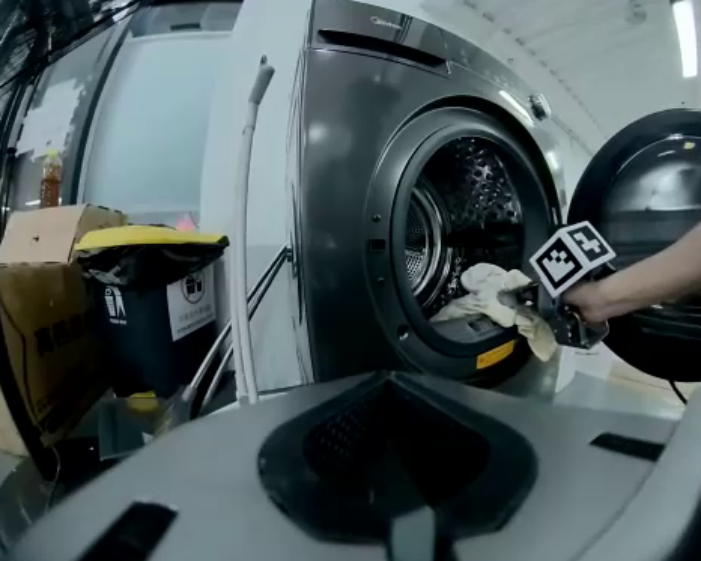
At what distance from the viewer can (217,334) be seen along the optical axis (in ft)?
2.61

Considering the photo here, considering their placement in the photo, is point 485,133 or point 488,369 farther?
point 488,369

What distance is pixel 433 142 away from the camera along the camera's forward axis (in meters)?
0.26

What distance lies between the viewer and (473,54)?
24.4 centimetres

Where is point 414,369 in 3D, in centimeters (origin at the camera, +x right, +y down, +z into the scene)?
(8.0, 11.6, 27.9)

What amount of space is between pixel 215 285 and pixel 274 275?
0.32m

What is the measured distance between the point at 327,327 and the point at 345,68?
297mm

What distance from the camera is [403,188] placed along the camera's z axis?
0.826 ft

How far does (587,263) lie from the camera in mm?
183

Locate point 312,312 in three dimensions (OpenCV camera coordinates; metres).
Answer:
(-0.039, 0.032, 0.234)

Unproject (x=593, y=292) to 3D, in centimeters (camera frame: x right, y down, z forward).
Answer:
(30.9, 2.4, 19.7)

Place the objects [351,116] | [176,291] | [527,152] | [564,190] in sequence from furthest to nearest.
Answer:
[176,291]
[564,190]
[527,152]
[351,116]

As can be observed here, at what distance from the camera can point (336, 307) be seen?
9.45 inches

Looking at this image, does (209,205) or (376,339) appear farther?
(209,205)

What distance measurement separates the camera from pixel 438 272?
821mm

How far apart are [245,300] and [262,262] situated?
363mm

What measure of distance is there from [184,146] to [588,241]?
1672 millimetres

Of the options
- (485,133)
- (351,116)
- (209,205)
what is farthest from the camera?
(209,205)

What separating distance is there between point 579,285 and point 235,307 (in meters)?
0.56

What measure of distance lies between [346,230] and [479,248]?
1.940 ft

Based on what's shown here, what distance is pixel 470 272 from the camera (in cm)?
40.7

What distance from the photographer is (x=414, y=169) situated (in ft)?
0.83

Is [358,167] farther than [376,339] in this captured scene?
No
